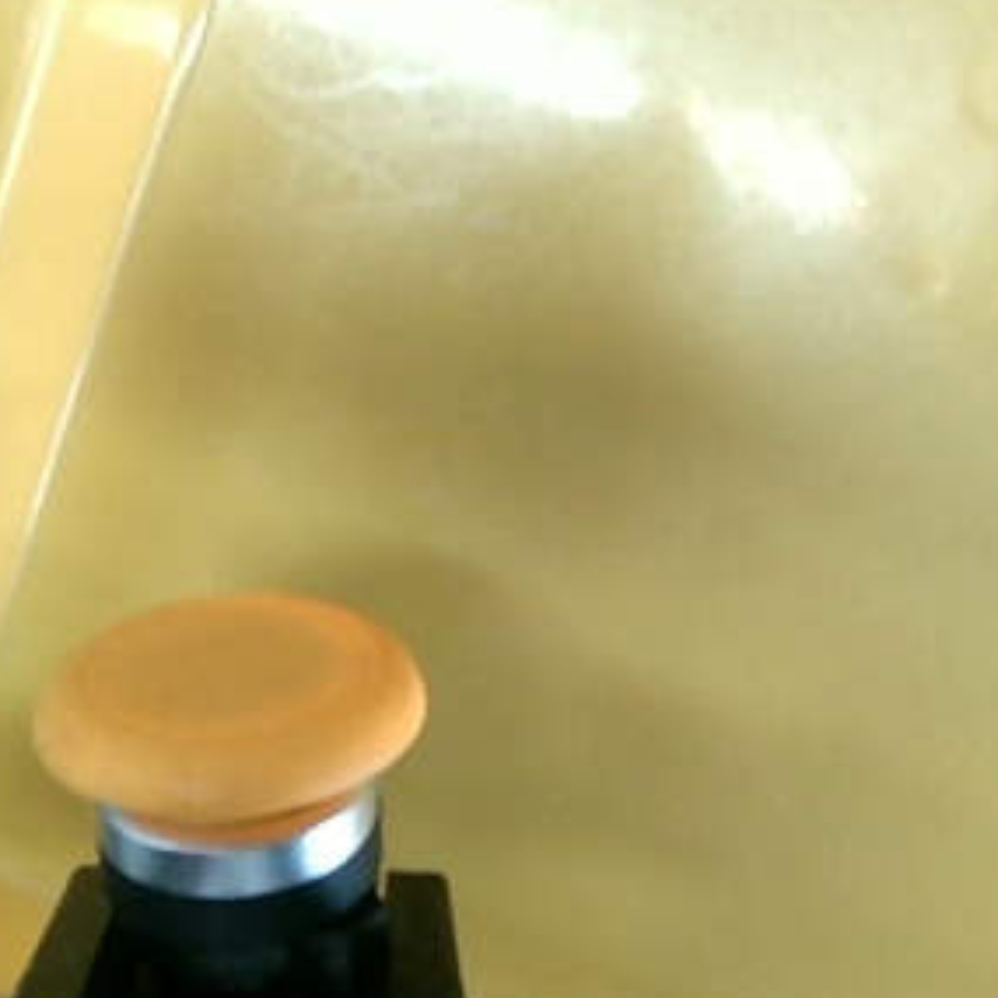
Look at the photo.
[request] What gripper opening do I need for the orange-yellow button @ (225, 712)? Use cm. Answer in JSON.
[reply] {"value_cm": 4.0}
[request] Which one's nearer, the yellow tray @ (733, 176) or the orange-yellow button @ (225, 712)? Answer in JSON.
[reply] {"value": "orange-yellow button"}
